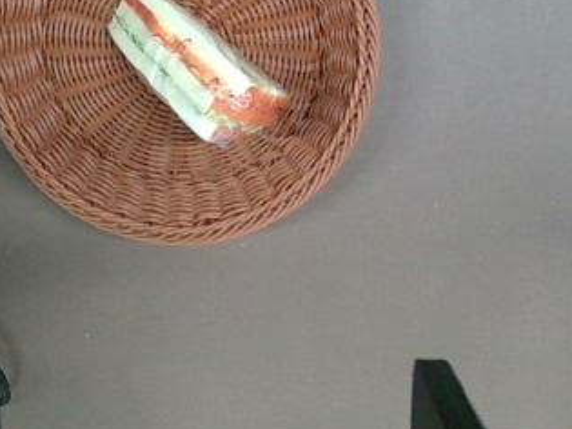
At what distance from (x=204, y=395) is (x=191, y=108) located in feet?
0.984

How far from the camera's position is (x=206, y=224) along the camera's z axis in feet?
1.772

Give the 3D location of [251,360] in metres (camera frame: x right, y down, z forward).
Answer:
(-0.031, 0.127, 0.634)

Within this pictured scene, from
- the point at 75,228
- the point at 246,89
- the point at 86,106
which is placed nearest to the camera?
the point at 246,89

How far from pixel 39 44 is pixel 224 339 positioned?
0.957 feet

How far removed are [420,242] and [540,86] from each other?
16.3 cm

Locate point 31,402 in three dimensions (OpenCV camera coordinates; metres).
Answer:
(-0.226, 0.166, 0.634)

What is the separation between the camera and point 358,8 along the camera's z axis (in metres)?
0.492

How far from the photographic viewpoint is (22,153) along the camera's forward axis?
1.687ft

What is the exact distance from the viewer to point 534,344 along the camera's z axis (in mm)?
644

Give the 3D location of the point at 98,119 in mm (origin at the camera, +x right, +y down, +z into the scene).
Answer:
(-149, -76, 551)

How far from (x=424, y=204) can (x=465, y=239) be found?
49 mm

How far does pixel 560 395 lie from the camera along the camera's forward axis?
2.168 feet

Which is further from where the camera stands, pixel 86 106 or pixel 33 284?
pixel 33 284

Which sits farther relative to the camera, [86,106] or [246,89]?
[86,106]

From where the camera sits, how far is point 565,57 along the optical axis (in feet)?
1.871

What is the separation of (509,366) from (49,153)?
43.6 centimetres

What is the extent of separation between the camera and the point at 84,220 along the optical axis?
53.5 cm

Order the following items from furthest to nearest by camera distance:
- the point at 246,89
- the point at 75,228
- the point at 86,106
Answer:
the point at 75,228 > the point at 86,106 > the point at 246,89

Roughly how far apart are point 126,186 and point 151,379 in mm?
183

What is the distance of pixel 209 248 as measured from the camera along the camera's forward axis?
0.600 metres

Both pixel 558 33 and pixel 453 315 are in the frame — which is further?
pixel 453 315

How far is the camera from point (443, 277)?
2.036ft
